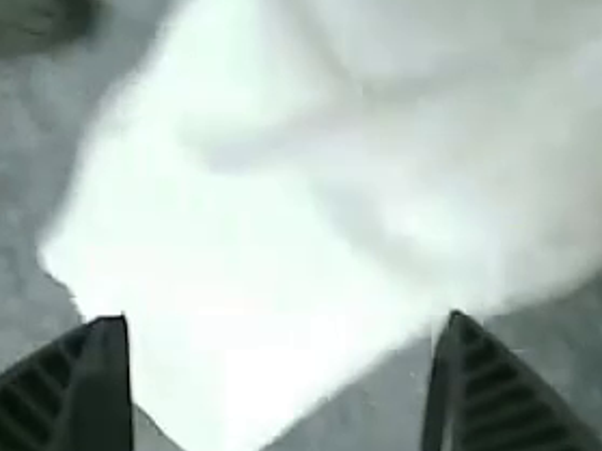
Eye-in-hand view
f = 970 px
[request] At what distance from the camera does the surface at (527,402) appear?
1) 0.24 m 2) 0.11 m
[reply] 2) 0.11 m
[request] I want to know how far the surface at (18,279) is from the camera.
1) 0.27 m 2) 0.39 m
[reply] 1) 0.27 m
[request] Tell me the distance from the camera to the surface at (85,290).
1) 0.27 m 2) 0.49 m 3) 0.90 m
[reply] 1) 0.27 m
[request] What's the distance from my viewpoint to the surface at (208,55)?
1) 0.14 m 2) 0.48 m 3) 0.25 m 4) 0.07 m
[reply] 3) 0.25 m
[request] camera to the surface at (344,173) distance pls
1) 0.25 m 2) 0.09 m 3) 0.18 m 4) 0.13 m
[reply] 1) 0.25 m
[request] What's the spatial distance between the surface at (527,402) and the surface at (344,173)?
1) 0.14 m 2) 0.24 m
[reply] 1) 0.14 m
